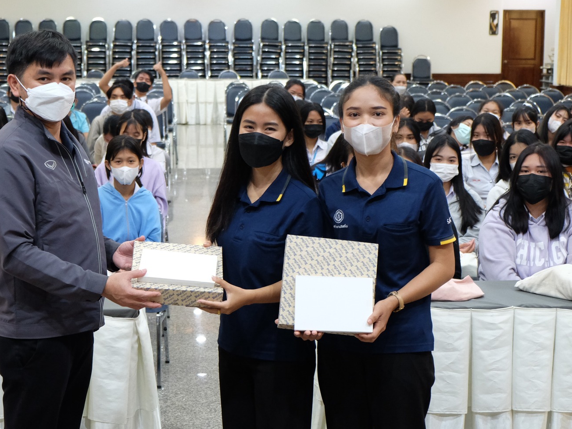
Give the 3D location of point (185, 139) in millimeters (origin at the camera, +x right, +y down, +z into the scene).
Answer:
(-1793, -1339, 14267)

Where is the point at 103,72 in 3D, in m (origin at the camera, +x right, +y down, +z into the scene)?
(-3.98, -3.09, 17.33)

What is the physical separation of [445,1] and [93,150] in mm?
15534

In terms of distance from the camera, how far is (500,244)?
3.65 meters

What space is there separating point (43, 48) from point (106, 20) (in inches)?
746

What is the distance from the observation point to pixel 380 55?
65.6ft

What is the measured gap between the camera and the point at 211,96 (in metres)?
16.2

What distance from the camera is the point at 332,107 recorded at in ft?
34.4

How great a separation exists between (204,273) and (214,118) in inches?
573

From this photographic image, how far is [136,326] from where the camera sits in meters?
2.82

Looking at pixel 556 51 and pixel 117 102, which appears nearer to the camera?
pixel 117 102

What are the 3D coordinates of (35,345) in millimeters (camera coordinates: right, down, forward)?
(-641, 337, 2033)

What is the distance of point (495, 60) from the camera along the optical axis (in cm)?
2139

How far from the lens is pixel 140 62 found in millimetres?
19028

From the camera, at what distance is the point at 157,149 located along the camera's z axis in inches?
275

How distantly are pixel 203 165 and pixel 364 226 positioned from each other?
9.48 m

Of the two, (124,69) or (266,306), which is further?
(124,69)

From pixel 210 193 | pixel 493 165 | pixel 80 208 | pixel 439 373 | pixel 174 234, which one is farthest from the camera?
pixel 210 193

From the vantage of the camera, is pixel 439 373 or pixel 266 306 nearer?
pixel 266 306

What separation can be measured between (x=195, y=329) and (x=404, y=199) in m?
3.15

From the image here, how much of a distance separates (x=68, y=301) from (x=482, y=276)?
225cm

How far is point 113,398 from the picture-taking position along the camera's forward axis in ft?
9.12

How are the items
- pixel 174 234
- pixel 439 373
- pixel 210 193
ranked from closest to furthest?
pixel 439 373
pixel 174 234
pixel 210 193
